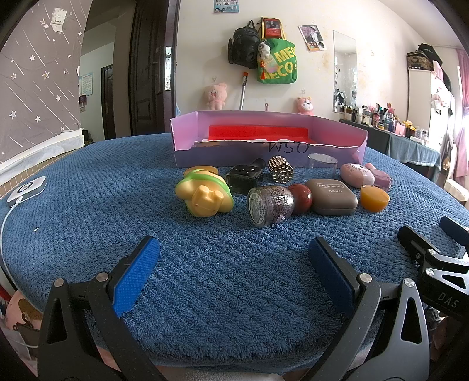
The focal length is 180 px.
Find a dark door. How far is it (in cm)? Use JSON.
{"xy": [152, 67], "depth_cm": 76.0}
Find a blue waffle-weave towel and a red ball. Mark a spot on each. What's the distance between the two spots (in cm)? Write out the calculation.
Blue waffle-weave towel: pixel (87, 199), depth ≈ 16.5 cm
Red ball: pixel (302, 197), depth ≈ 14.1 cm
Gap across the image ≈ 23.0 cm
Depth gap = 16.5 - 14.1 = 2.4 cm
Straight-line distance = √(gap across the image² + depth gap²) = √(23.0² + 2.4²) = 23.1 cm
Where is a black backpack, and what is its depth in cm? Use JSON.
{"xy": [243, 44], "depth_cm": 99.3}
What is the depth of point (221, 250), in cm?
11.4
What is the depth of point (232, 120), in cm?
42.4
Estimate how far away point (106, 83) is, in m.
2.73
